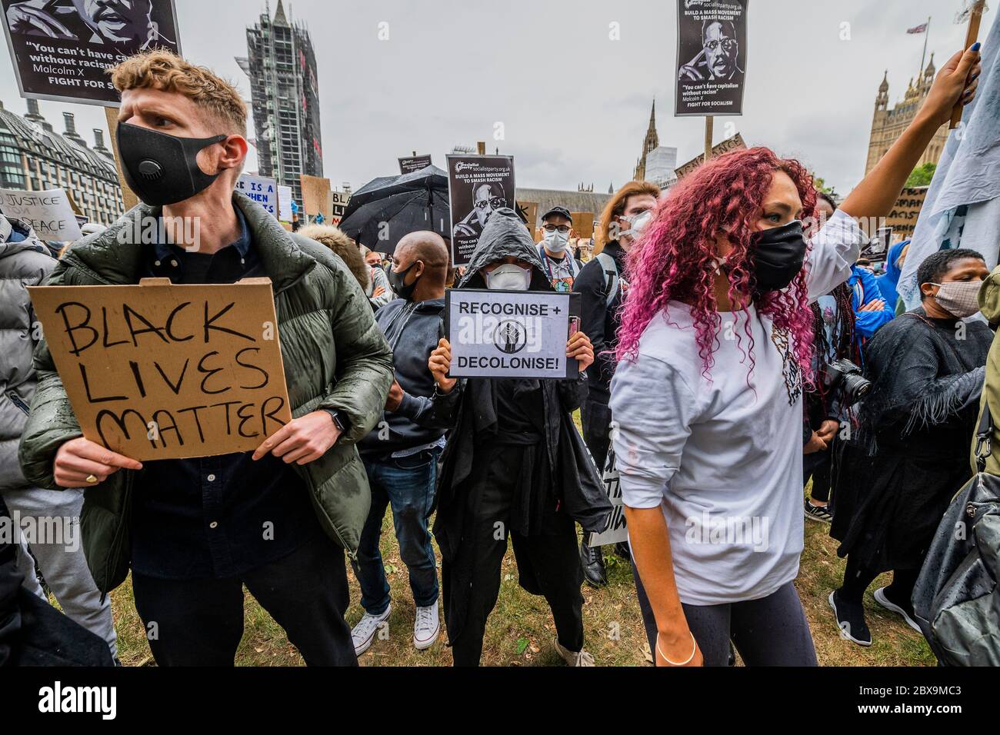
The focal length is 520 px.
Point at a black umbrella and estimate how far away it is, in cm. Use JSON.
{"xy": [398, 208], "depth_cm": 316.2}
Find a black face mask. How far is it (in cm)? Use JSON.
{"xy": [162, 164], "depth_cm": 100.7}
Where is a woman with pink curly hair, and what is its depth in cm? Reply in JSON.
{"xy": [736, 386], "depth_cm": 96.4}
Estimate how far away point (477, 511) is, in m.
1.395
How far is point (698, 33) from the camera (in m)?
2.873
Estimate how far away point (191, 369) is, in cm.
94.5
